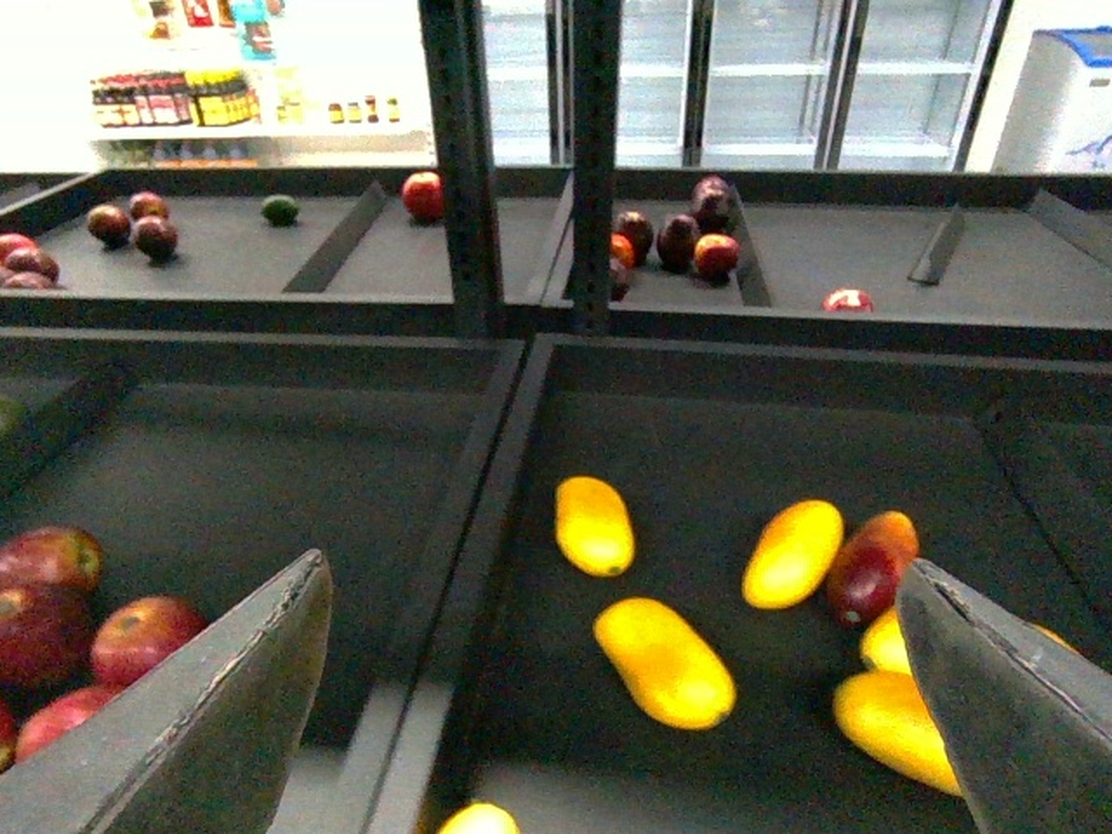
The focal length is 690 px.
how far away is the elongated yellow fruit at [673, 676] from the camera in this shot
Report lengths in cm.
about 48.3 cm
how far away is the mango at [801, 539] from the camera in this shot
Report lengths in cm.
about 58.2 cm
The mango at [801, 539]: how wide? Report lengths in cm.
about 5.8 cm
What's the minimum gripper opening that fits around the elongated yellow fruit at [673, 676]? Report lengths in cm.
about 6.7 cm
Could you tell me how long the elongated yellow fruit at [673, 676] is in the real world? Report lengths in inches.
about 4.3 in
